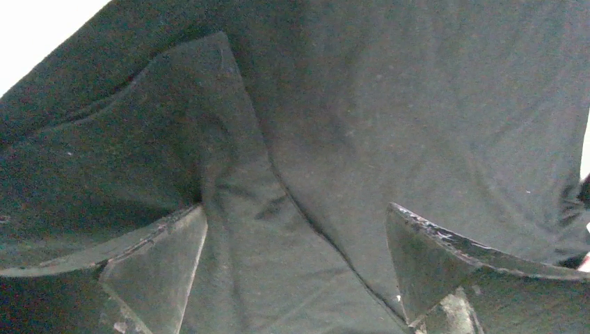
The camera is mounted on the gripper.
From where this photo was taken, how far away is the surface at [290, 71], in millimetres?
around 134 millimetres
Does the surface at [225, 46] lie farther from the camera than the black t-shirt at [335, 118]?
nope
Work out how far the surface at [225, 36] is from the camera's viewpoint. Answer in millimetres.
around 116 millimetres
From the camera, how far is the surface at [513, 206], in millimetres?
around 303 millimetres
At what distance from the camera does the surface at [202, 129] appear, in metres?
around 0.130 metres
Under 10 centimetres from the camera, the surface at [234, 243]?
nope
